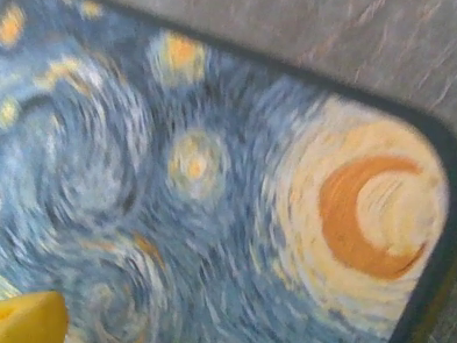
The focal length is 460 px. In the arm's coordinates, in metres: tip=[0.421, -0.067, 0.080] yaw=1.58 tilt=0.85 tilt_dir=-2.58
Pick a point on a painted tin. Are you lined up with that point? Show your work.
Painted tin: pixel (204, 219)
Where the gripper would land if lowered straight down: (267, 314)
Gap right in the picture ≈ -0.007 m
Gap up in the picture ≈ 0.019 m
Picture right, in the arm's axes = (cos(yaw), sin(yaw)) = (cos(1.58), sin(1.58)) = (-0.009, 1.000)
Picture up, in the arm's axes = (-sin(yaw), cos(yaw)) = (-1.000, -0.009)
Move = gap right × picture right + gap up × picture up = -0.007 × (-0.009, 1.000) + 0.019 × (-1.000, -0.009) = (-0.019, -0.007) m
Target = tip + move = (0.421, -0.067) + (-0.019, -0.007) = (0.402, -0.074) m
Length of the move = √((-0.019)² + (-0.007)²) = 0.02025 m
Lined up (within 0.02 m)? 0.02025 ≥ 0.02, so no
